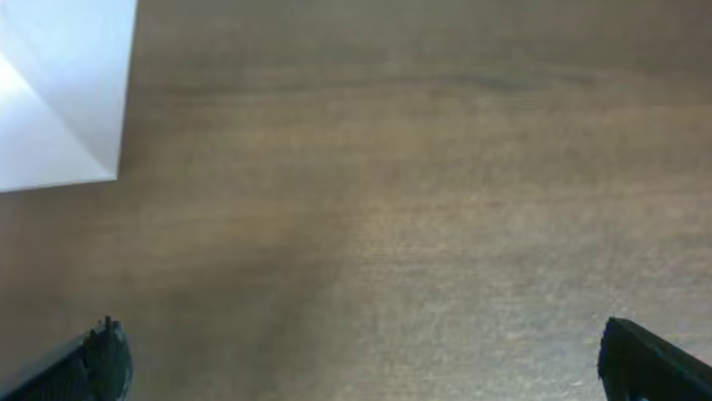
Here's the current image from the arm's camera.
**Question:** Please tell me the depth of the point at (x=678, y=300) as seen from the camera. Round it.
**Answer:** The camera is 0.22 m from the point at (x=678, y=300).

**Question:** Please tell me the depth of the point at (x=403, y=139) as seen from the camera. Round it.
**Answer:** The camera is 0.26 m from the point at (x=403, y=139).

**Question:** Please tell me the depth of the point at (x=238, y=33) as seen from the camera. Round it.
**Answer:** The camera is 0.29 m from the point at (x=238, y=33).

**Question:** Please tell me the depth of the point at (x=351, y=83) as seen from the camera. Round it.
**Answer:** The camera is 0.27 m from the point at (x=351, y=83).

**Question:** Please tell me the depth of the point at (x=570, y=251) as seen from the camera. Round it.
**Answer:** The camera is 0.23 m from the point at (x=570, y=251).

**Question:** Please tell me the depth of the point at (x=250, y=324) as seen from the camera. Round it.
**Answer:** The camera is 0.21 m from the point at (x=250, y=324).

